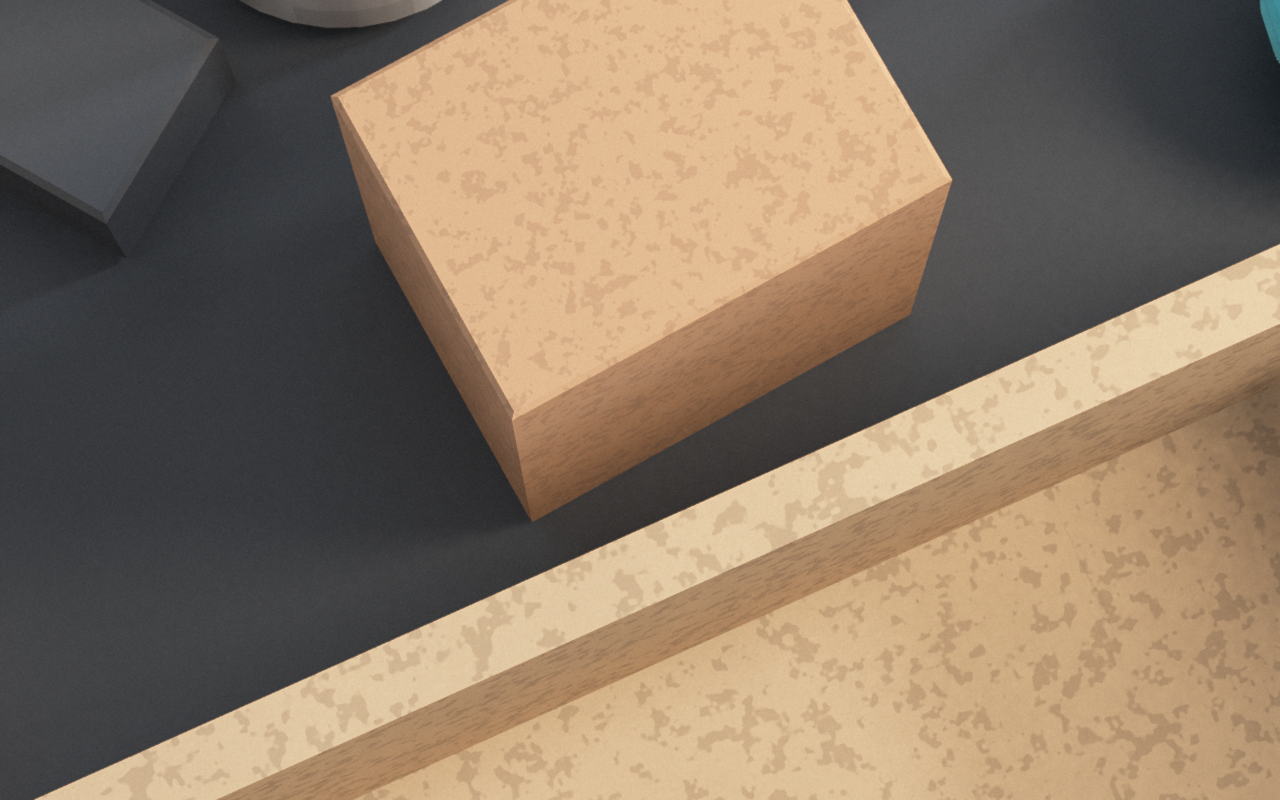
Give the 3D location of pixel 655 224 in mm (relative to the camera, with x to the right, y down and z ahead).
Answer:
(2, -24, 538)

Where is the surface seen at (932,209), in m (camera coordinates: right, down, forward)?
(0.041, -0.026, 0.552)

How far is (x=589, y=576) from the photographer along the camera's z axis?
54.6 cm

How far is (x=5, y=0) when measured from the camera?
2.004 feet

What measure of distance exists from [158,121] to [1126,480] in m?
0.160

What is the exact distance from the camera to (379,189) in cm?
54.6

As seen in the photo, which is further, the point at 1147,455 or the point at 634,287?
the point at 1147,455

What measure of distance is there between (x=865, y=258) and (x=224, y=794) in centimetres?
11.7

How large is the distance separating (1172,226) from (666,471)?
0.090 m

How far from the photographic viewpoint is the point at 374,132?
1.772 feet

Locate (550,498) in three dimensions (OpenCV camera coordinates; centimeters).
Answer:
(-1.4, 1.5, 61.0)

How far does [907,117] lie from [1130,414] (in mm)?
65

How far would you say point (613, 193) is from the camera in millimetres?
538

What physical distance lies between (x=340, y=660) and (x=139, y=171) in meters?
0.082

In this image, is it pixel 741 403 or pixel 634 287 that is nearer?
pixel 634 287

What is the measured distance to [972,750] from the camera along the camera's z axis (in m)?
0.613

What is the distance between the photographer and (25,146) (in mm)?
606

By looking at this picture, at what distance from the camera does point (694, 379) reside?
1.900 ft

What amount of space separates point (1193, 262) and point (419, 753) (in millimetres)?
147

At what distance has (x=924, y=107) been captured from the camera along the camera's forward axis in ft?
2.083
